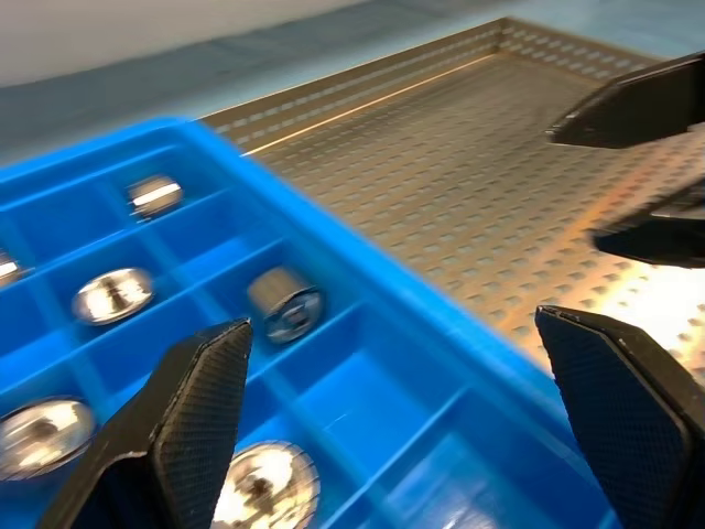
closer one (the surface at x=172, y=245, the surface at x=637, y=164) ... the surface at x=172, y=245
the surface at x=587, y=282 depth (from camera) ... 25 cm
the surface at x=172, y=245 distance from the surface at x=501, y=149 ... 26 cm
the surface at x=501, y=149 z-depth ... 35 cm
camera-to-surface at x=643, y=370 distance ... 7 cm
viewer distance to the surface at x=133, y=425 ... 6 cm
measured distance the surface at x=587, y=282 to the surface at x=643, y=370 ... 20 cm
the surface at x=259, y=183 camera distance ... 22 cm
